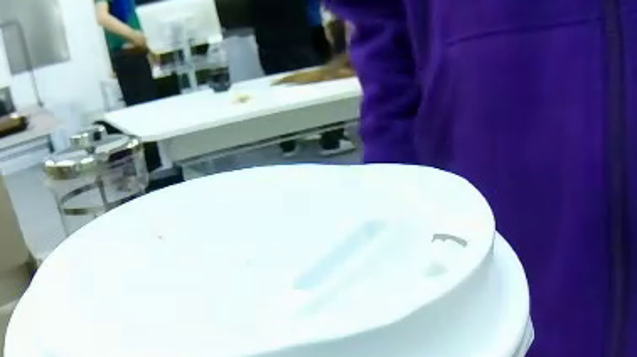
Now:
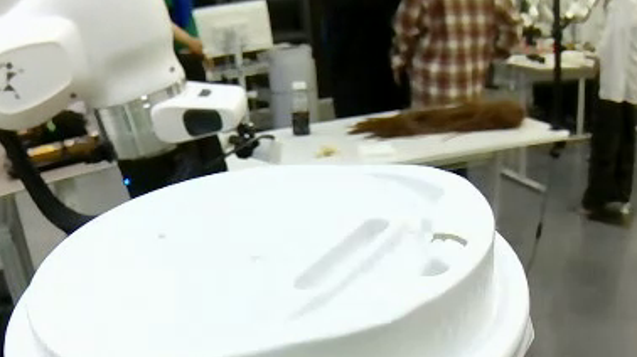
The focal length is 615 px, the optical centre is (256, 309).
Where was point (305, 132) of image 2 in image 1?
[226, 89]
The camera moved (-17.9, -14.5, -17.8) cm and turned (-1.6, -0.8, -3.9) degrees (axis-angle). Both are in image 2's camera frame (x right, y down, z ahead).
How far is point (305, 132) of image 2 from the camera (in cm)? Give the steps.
Same point in image 1: (226, 89)
Lens distortion: too large to triangulate
Depth by eye ≈ 196.2 cm
